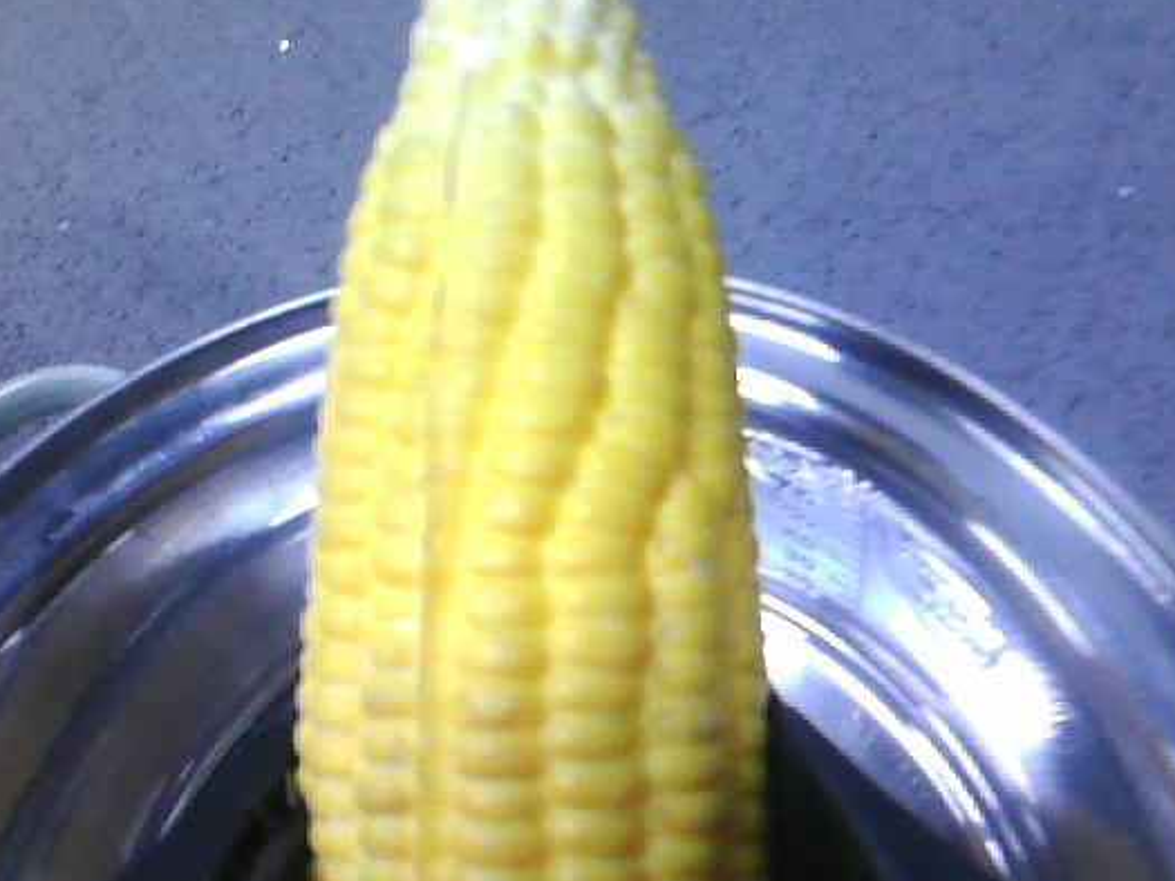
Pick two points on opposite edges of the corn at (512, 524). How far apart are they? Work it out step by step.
True size ≈ 3.7 cm
Opposite edges: (317, 529), (751, 519)
Size in pixels = sqrt((751 - 317)^2 + (529 - 519)^2) = 434 px
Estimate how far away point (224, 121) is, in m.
0.487
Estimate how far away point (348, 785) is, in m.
0.087
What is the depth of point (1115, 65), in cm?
39.5
